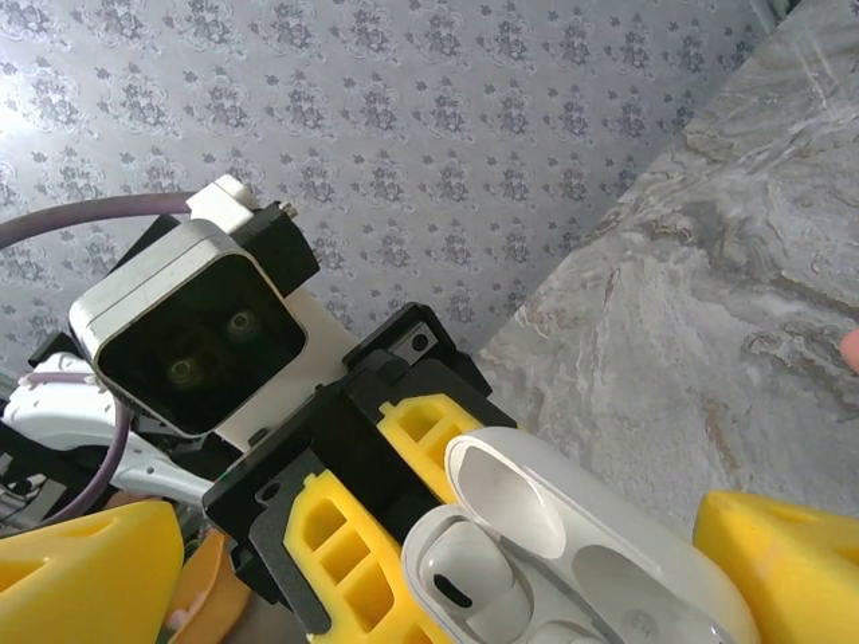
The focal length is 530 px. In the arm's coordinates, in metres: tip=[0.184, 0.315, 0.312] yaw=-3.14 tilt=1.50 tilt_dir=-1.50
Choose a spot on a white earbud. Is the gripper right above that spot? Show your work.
White earbud: at (466, 573)
Spot straight below the gripper: (475, 546)
Offset right in the picture ~ -0.004 m
Offset up in the picture ~ -0.002 m
Picture right, in the arm's axes = (cos(yaw), sin(yaw)) = (cos(-3.14), sin(-3.14)) = (-1.000, -0.002)
Picture up, in the arm's axes = (-sin(yaw), cos(yaw)) = (0.002, -1.000)
Move = offset right * picture right + offset up * picture up = -0.004 * (-1.000, -0.002) + (-0.002) * (0.002, -1.000) = (0.004, 0.002) m
Target = tip + move = (0.184, 0.315) + (0.004, 0.002) = (0.188, 0.317) m
Length of the move = sqrt(0.004**2 + 0.002**2) = 0.004 m
Lined up (within 0.02 m)? 0.004 < 0.02, so yes
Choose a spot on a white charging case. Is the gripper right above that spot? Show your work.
White charging case: at (610, 577)
Spot straight below the gripper: (475, 546)
Offset right in the picture ~ 0.020 m
Offset up in the picture ~ -0.011 m
Picture right, in the arm's axes = (cos(yaw), sin(yaw)) = (cos(-3.14), sin(-3.14)) = (-1.000, -0.002)
Picture up, in the arm's axes = (-sin(yaw), cos(yaw)) = (0.002, -1.000)
Move = offset right * picture right + offset up * picture up = 0.020 * (-1.000, -0.002) + (-0.011) * (0.002, -1.000) = (-0.020, 0.011) m
Target = tip + move = (0.184, 0.315) + (-0.020, 0.011) = (0.164, 0.326) m
Length of the move = sqrt((-0.020)**2 + 0.011**2) = 0.023 m
Lined up (within 0.02 m)? 0.023 >= 0.02, so no
